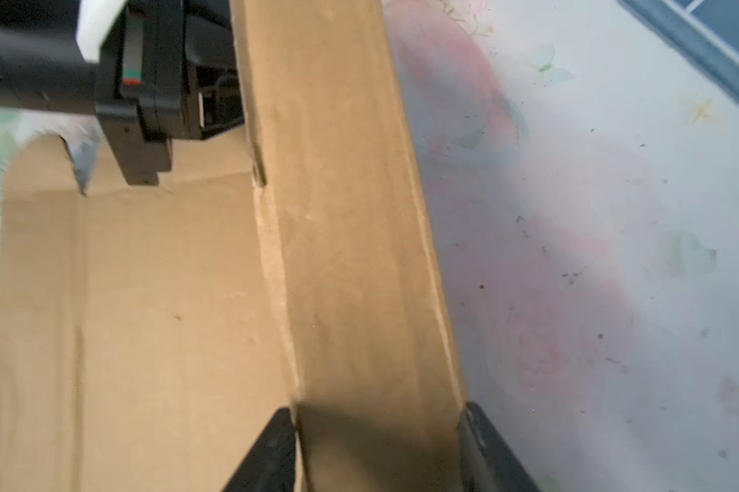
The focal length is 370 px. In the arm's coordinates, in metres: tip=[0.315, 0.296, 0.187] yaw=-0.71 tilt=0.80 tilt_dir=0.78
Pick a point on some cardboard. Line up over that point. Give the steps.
Cardboard: pixel (224, 295)
Going straight down, the gripper lands at: (368, 424)
Error right in the picture ~ -0.091 m
Error up in the picture ~ 0.052 m
Picture right, in the arm's axes = (cos(yaw), sin(yaw)) = (cos(-0.71), sin(-0.71)) = (0.758, -0.652)
Picture up, in the arm's axes = (-sin(yaw), cos(yaw)) = (0.652, 0.758)
Move = error right * picture right + error up * picture up = -0.091 * (0.758, -0.652) + 0.052 * (0.652, 0.758) = (-0.035, 0.099) m
New position = tip + move = (0.315, 0.296) + (-0.035, 0.099) = (0.280, 0.395) m
Length of the move = sqrt((-0.035)**2 + 0.099**2) = 0.105 m
Lined up before the move (within 0.02 m)? 0.105 >= 0.02, so no
